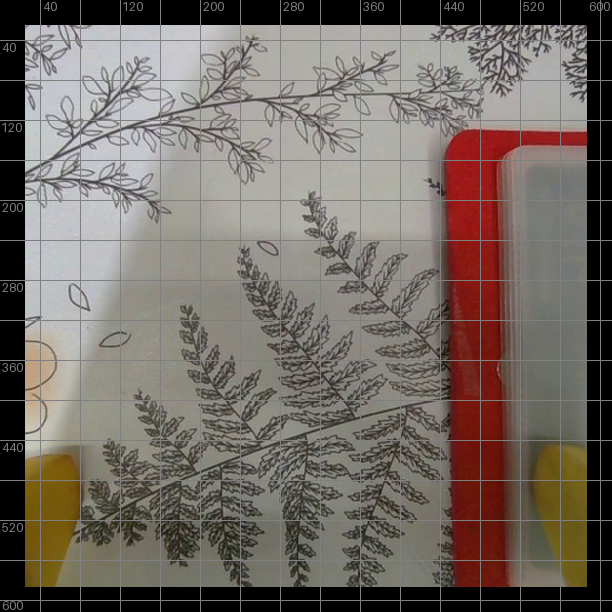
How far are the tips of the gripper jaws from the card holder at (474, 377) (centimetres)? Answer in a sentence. The straight-line distance between the gripper tips and the card holder at (474, 377) is 4.2 cm.
